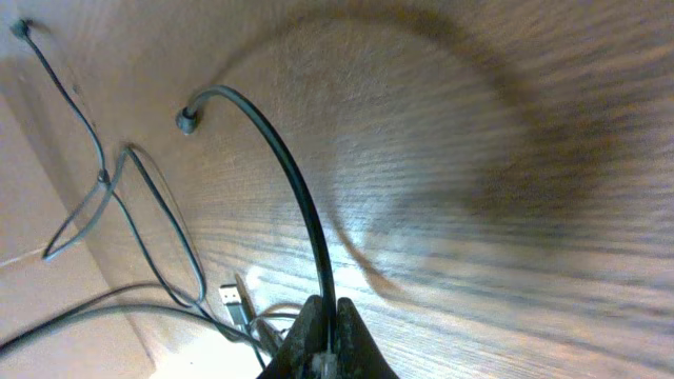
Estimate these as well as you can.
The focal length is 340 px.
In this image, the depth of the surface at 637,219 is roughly 7 centimeters.
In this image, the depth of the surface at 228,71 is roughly 14 centimeters.
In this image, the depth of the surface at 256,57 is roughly 12 centimeters.
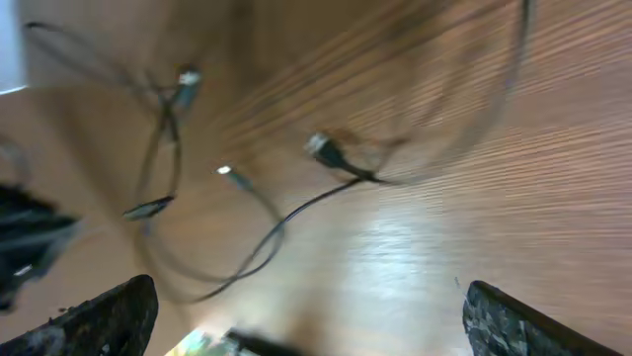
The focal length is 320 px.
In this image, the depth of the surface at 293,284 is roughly 39 centimeters.
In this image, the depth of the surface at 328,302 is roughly 36 centimeters.
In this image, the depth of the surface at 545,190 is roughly 16 centimeters.
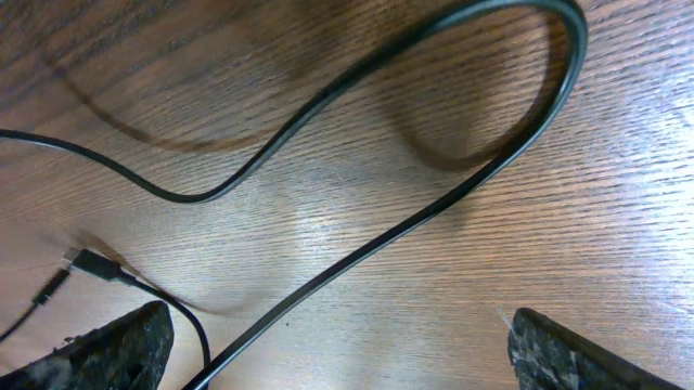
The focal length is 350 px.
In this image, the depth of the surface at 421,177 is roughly 11 centimeters.
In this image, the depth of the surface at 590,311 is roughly 12 centimeters.
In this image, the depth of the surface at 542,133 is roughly 9 centimeters.
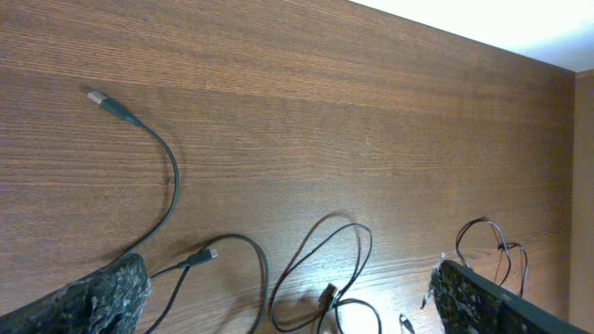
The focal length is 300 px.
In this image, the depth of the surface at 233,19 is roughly 35 centimeters.
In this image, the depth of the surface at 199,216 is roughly 34 centimeters.
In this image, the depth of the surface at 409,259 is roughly 50 centimeters.
